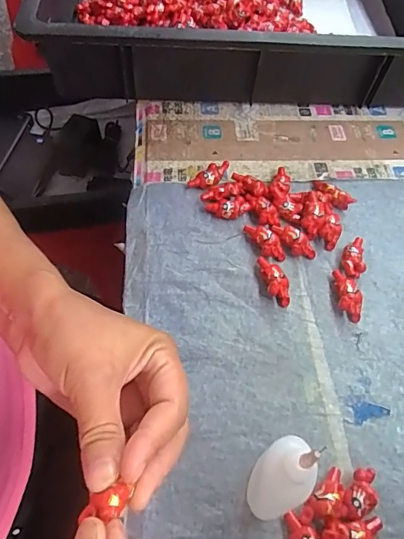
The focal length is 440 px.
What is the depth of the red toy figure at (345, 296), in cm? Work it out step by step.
Edges: (339, 270), (352, 323)
Real size: about 4.4 cm
Size in pixels = sqrt((352 - 339)^2 + (323 - 270)^2) = 55 px
Distance from the camera = focal length * real size / size in pixels = 440 * 4.4 / 55 = 35.2 cm
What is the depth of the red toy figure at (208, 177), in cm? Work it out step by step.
Edges: (191, 188), (227, 161)
Real size: about 4.3 cm
Size in pixels = sqrt((227 - 191)^2 + (188 - 161)^2) = 45 px
Distance from the camera = focal length * real size / size in pixels = 440 * 4.3 / 45 = 42.0 cm
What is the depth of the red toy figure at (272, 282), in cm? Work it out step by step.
Edges: (263, 257), (285, 308)
Real size: about 4.5 cm
Size in pixels = sqrt((285 - 263)^2 + (308 - 257)^2) = 56 px
Distance from the camera = focal length * real size / size in pixels = 440 * 4.5 / 56 = 35.4 cm
